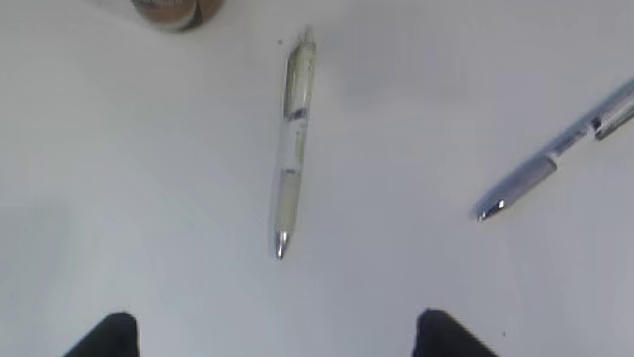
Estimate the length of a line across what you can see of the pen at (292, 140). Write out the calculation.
Physical size ≈ 14.3 cm
Opposite edges: (279, 259), (304, 33)
Size in pixels = √((304 − 279)² + (259 − 33)²) = 227 px
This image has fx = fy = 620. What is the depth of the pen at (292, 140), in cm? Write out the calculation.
Distance = focal length × physical size / size in pixels = 620 × 14.3 / 227 = 39.1 cm
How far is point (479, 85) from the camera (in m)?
0.385
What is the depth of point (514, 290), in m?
0.367
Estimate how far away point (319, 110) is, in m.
0.385
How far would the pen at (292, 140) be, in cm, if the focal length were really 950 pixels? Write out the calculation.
Distance = focal length × physical size / size in pixels = 950 × 14.3 / 227 = 59.8 cm
